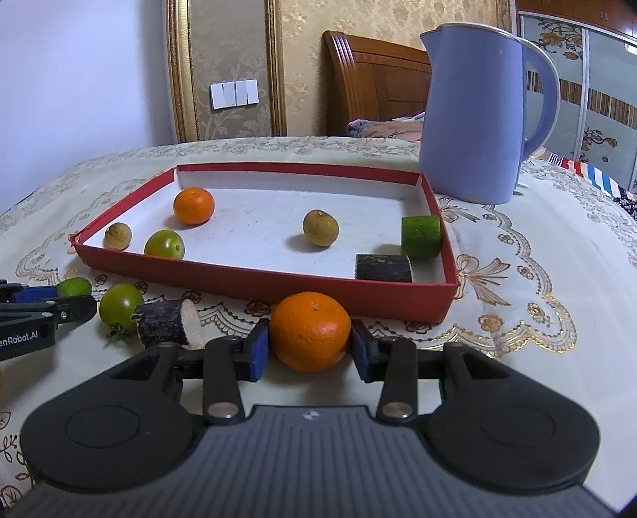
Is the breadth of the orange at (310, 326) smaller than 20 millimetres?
Nope.
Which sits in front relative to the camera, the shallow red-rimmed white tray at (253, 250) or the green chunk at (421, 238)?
Looks like the green chunk.
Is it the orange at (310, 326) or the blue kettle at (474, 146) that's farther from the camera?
It's the blue kettle.
